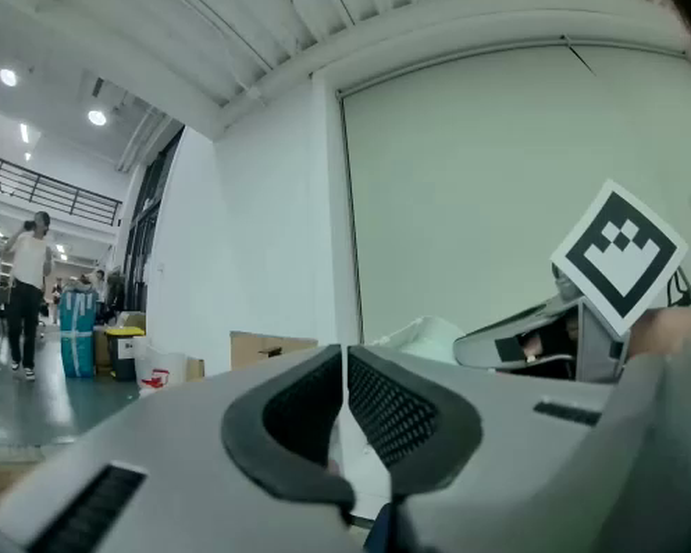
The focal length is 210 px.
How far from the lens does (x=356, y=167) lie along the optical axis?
1.136 meters

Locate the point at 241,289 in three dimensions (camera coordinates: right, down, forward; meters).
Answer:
(-0.613, 0.089, 1.170)

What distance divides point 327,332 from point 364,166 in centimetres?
93.4

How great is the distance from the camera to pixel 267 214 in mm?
1142

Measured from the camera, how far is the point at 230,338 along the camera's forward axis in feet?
3.867

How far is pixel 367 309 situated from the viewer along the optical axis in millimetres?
1041

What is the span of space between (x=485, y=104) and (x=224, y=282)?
194.1 centimetres

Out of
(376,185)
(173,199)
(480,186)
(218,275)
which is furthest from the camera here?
(173,199)

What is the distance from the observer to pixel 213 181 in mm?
1514

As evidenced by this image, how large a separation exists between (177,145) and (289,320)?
5.636 meters

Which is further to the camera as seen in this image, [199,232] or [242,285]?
[199,232]

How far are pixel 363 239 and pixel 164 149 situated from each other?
6.195 meters

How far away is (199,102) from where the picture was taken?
1.262m

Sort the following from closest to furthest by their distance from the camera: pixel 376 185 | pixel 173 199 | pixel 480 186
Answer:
1. pixel 480 186
2. pixel 376 185
3. pixel 173 199

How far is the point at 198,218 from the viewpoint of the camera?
1.546 meters

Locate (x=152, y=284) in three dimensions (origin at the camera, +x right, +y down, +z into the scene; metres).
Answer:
(-2.241, 0.166, 1.946)

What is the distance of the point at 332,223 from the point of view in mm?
943

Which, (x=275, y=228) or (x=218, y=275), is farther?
(x=218, y=275)

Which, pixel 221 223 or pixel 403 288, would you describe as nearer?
pixel 403 288

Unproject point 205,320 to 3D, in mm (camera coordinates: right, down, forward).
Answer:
(-982, 334, 1325)

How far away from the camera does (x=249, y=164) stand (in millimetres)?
1300

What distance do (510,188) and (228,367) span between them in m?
1.827

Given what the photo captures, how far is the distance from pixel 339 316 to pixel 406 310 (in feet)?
1.027
